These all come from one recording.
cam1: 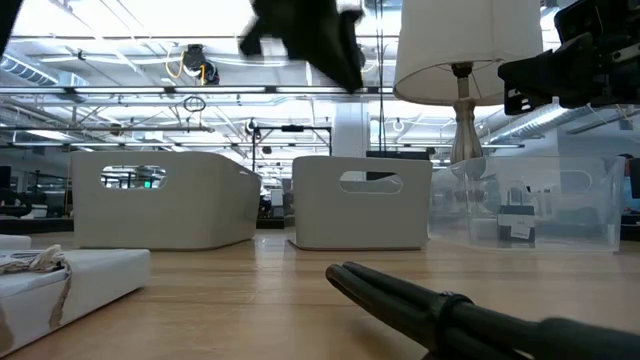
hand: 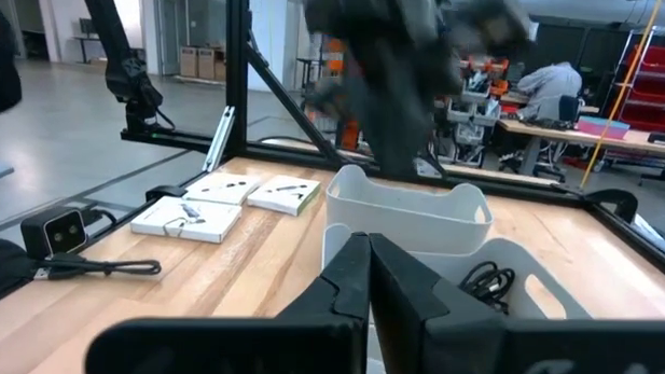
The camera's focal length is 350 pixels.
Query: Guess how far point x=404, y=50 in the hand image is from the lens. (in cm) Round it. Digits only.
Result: 24
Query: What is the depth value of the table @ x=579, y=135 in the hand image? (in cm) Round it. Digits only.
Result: 194
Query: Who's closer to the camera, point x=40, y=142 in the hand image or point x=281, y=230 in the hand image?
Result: point x=281, y=230 in the hand image
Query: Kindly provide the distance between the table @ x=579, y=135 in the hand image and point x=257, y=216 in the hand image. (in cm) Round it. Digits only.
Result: 209
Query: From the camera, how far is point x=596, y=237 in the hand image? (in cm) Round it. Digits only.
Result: 56
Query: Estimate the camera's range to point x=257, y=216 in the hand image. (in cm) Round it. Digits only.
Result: 51
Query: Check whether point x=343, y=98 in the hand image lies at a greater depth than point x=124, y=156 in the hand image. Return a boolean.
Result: false
